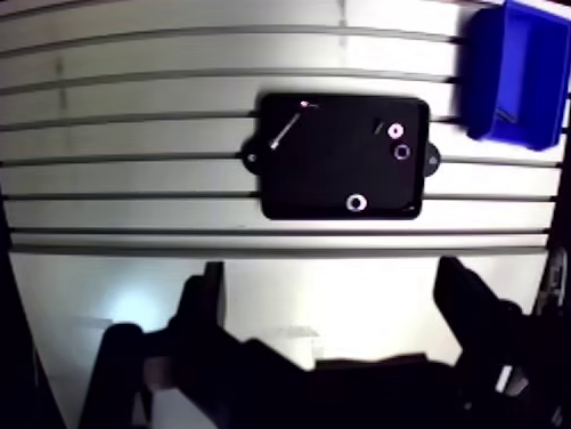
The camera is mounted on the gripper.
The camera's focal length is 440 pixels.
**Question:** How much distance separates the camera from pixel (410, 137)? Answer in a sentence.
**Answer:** The picture puts pixel (410, 137) at a depth of 51.1 cm.

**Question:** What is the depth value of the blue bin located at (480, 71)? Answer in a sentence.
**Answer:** From the lens, the blue bin located at (480, 71) is about 46.2 cm away.

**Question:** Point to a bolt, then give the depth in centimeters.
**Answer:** (283, 130), 49.7 cm

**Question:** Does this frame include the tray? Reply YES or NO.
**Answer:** YES

